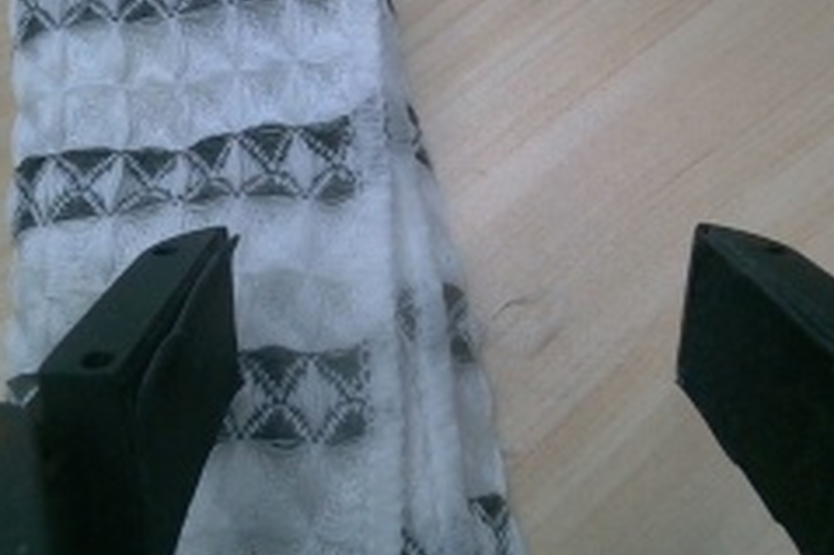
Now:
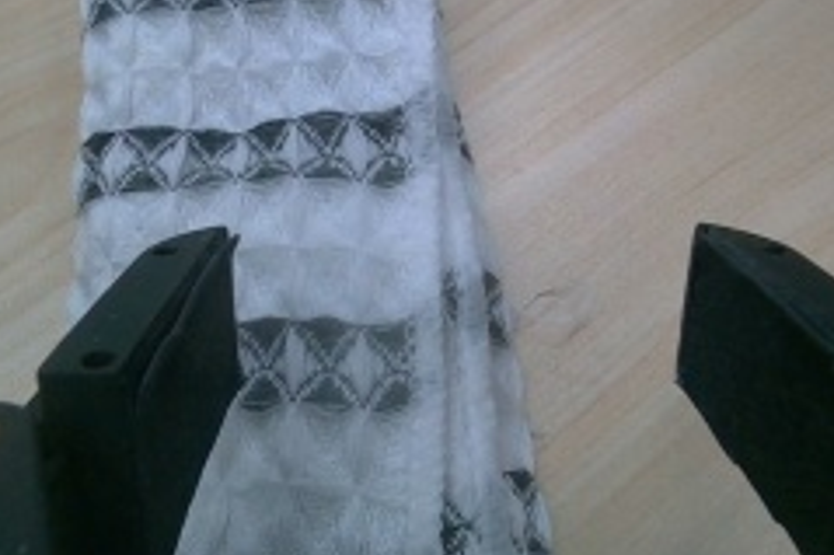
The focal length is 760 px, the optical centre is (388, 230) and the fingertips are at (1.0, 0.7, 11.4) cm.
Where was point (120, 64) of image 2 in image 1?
[51, 83]
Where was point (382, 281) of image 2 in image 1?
[333, 304]
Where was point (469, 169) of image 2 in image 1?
[427, 176]
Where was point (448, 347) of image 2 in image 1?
[406, 370]
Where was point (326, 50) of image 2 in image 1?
[267, 58]
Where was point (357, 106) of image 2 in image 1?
[302, 117]
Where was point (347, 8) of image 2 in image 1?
[287, 13]
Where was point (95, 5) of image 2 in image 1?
[23, 21]
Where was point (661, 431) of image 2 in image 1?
[639, 443]
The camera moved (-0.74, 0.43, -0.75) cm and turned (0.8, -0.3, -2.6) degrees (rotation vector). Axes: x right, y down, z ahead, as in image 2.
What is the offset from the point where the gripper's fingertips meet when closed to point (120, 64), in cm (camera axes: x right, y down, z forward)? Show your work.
In image 1: (51, 83)
Lens distortion: small
Corrected for the turn = (51, 83) rotated by (-0.8, 0.3, 2.6) degrees = (63, 79)
Disparity in x = 63 - 120 = -57 px
Pixels from centre = 63 - 388 = -325 px
Depth = (focal length * move right - pixels from centre * move ahead) / disparity = (760 * (-0.74) - (-325) * (-0.75)) / (-57) = (-562.4 - 243.75) / (-57) = -806.15 / (-57) = 14.1 cm
Right of the camera = (x - centre x) * depth / focal length = (120 - 388) * 14.1 / 760 = -5.0 cm
Down from the camera = (y - centre y) * depth / focal length = (64 - 230) * 14.1 / 760 = -3.1 cm
Offset = (right, down, depth) - fingertips = (-5.0, -3.1, 14.1) - (1.0, 0.7, 11.4) = (-6.0, -3.8, 2.7) cm
Would closing now pinch that exact spot? no
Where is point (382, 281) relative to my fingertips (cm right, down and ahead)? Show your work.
In image 1: (333, 304)
Lens distortion: small
Corrected for the turn = (333, 304) rotated by (-0.8, 0.3, 2.6) degrees = (333, 312)
Disparity in x = 333 - 382 = -49 px
Pixels from centre = 333 - 388 = -55 px
Depth = (focal length * move right - pixels from centre * move ahead) / disparity = (760 * (-0.74) - (-55) * (-0.75)) / (-49) = (-562.4 - 41.25) / (-49) = -603.65 / (-49) = 12.3 cm
Right of the camera = (x - centre x) * depth / focal length = (382 - 388) * 12.3 / 760 = -0.1 cm
Down from the camera = (y - centre y) * depth / focal length = (281 - 230) * 12.3 / 760 = 0.8 cm
Offset = (right, down, depth) - fingertips = (-0.1, 0.8, 12.3) - (1.0, 0.7, 11.4) = (-1.1, 0.1, 0.9) cm
Would closing now pinch that exact spot? maybe
